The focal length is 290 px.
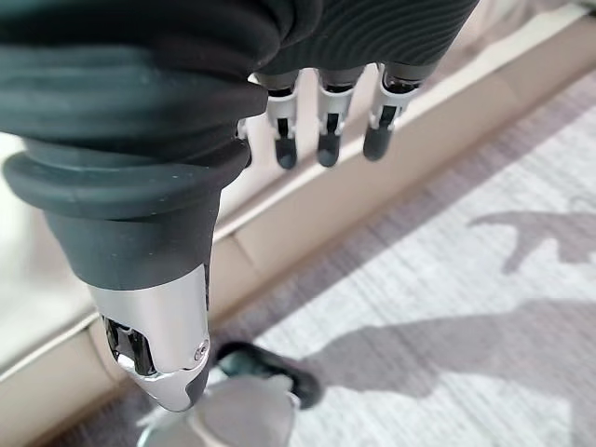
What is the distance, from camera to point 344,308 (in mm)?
585

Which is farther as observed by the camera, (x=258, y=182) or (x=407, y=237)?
(x=407, y=237)

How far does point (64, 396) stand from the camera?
1.160 feet

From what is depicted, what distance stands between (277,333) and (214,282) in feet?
0.831

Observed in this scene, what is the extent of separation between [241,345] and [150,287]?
55.0 cm

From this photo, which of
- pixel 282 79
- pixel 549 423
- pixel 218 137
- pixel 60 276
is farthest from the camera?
pixel 549 423

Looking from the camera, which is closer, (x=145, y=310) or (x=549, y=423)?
(x=145, y=310)

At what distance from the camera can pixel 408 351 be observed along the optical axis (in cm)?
55.5

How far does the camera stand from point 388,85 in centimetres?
13.2

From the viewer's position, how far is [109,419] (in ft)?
1.799

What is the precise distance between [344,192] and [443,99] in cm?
20.2

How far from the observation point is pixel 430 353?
1.810 feet

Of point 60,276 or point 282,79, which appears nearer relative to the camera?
point 282,79

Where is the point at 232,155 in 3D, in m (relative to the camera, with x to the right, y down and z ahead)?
(-0.012, -0.019, 0.067)

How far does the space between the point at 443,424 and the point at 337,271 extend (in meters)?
0.321

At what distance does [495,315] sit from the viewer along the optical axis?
22.29 inches

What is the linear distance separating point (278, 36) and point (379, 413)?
608mm

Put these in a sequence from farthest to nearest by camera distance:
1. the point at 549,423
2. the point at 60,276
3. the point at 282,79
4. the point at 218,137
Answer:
the point at 549,423 > the point at 60,276 > the point at 282,79 > the point at 218,137

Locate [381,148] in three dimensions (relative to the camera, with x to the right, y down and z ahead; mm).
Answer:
(57, -53, 174)

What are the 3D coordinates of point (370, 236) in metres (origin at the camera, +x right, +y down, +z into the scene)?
(0.181, -0.004, 0.627)

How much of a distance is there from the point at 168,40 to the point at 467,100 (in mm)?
507

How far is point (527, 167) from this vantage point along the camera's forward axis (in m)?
0.655

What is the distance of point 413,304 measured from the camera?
1.904ft
